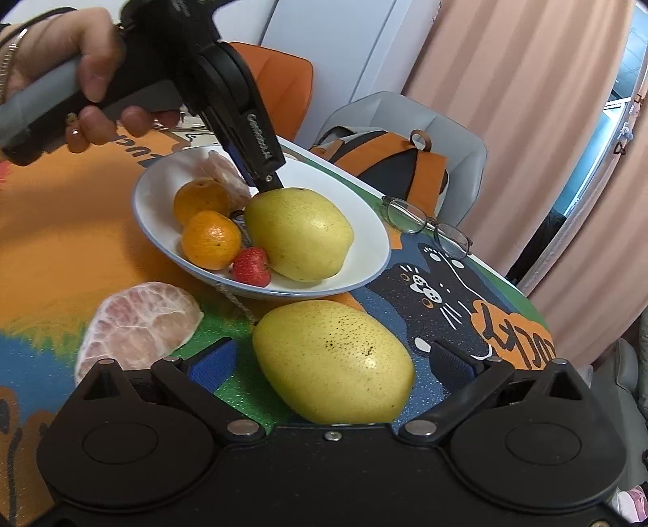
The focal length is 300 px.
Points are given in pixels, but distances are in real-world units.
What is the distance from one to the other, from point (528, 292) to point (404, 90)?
1.196 metres

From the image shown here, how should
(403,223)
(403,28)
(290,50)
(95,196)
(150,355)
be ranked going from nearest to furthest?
(150,355), (95,196), (403,223), (403,28), (290,50)

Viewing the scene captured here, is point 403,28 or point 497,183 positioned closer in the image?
point 403,28

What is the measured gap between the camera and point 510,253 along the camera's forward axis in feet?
4.342

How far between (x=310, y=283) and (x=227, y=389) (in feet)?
0.289

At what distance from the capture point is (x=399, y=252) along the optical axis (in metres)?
0.324

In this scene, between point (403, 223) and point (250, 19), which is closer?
point (403, 223)

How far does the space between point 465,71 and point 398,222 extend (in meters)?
1.244

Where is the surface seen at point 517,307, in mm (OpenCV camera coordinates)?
(244, 53, 343)

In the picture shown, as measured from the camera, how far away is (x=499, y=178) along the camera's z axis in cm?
122.9

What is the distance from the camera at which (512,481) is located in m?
0.034

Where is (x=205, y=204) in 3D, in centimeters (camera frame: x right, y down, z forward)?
(-8.8, -4.4, 19.3)

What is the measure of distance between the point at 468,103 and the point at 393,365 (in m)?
1.449

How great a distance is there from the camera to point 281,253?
186 millimetres

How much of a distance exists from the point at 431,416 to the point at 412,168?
0.686 m

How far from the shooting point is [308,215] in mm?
186

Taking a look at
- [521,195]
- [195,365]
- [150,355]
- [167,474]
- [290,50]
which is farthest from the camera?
[521,195]

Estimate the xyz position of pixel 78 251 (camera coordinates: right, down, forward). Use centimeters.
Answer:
(-18.1, -1.2, 15.9)

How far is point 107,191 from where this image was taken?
0.217m

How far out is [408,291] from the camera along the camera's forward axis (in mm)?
275

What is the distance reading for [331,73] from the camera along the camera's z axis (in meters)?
0.940

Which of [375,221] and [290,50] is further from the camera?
[290,50]

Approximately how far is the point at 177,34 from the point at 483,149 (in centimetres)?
78.2
